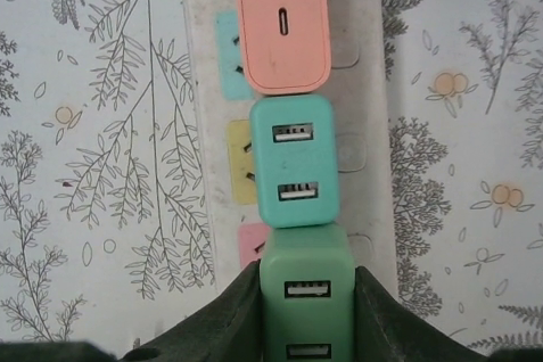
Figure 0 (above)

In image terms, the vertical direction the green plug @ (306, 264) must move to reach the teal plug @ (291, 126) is up.
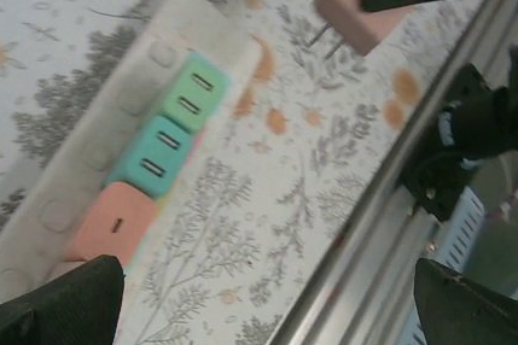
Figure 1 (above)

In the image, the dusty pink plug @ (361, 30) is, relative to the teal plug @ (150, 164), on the right.
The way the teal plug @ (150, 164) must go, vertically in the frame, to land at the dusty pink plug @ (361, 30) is up.
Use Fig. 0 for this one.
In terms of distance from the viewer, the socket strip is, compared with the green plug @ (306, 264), farther.
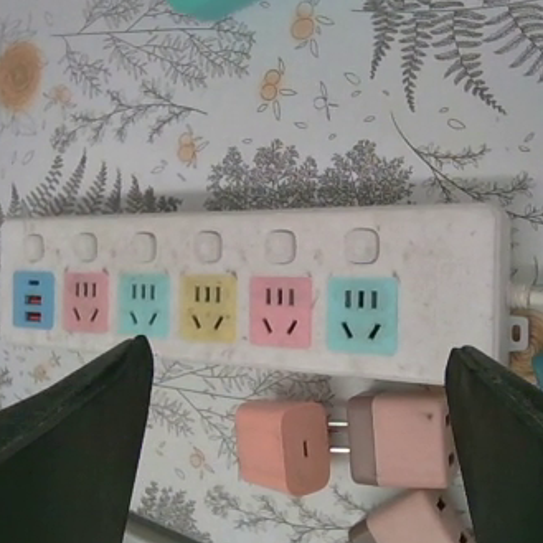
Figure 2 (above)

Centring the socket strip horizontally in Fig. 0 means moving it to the left.
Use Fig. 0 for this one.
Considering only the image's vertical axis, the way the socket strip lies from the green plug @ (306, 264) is up.
